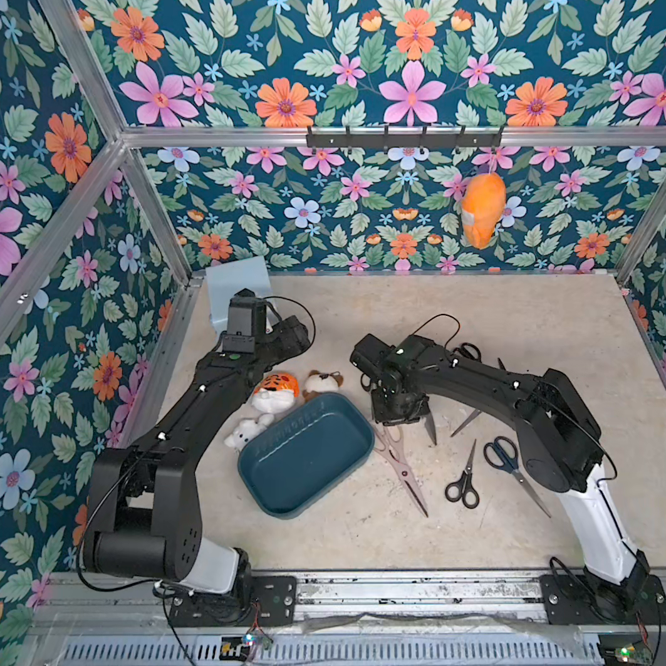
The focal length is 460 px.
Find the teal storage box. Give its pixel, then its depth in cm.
(294, 462), 90.8 cm
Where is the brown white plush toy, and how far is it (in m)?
(317, 383), 0.985 m
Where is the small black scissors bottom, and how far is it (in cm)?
(465, 489), 86.6 cm
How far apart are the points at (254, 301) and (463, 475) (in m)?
0.51
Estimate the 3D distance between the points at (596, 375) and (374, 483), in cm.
54.2
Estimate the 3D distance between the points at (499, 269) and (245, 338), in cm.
79.3
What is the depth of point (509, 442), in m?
0.93
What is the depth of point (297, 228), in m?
1.16
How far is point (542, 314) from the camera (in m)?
1.15
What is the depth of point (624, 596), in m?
0.63
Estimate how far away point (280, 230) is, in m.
1.16
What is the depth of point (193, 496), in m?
0.47
